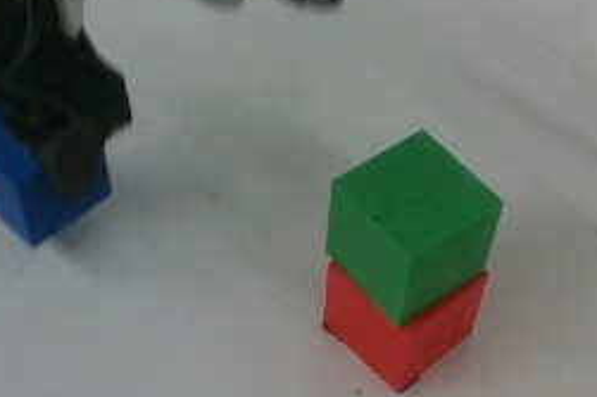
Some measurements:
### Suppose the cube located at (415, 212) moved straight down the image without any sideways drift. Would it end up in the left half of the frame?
no

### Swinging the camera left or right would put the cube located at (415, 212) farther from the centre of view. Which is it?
left

